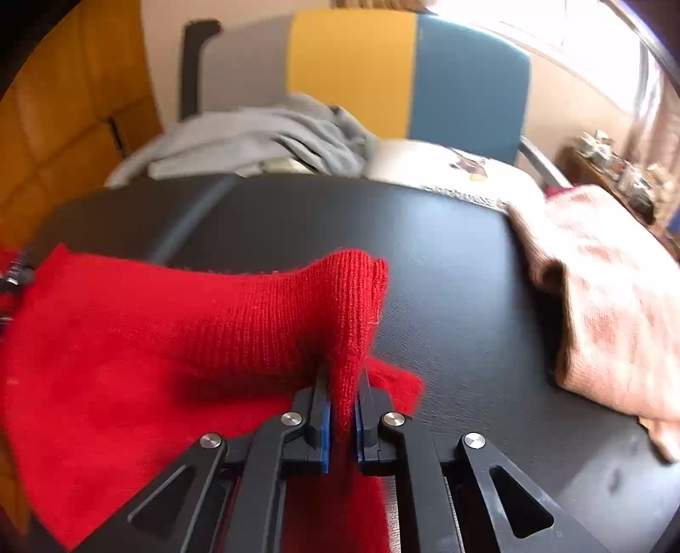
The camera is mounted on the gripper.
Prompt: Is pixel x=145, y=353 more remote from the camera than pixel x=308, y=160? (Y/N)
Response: N.

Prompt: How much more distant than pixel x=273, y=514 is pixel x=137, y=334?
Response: 10.4 cm behind.

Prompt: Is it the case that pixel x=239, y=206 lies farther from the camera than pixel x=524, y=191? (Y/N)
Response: N.

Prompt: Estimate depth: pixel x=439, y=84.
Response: Somewhere near 55.1 cm.

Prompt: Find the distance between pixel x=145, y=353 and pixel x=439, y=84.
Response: roughly 90.5 cm

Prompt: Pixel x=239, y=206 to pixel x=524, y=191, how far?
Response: About 62.8 cm, straight-line.

